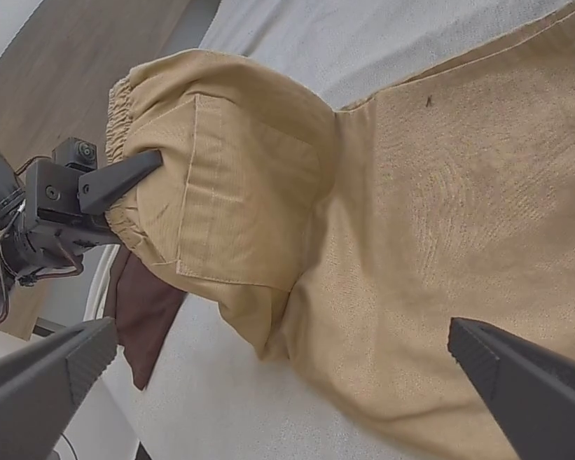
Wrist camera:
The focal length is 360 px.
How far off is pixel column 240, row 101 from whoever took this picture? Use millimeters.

about 247 millimeters

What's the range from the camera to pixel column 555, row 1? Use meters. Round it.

about 0.19 meters

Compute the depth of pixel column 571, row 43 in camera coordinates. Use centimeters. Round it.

about 17 centimeters

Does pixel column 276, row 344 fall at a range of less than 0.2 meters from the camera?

no

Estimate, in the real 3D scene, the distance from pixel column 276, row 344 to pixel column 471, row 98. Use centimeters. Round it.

about 24 centimeters

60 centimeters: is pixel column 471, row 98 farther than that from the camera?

no

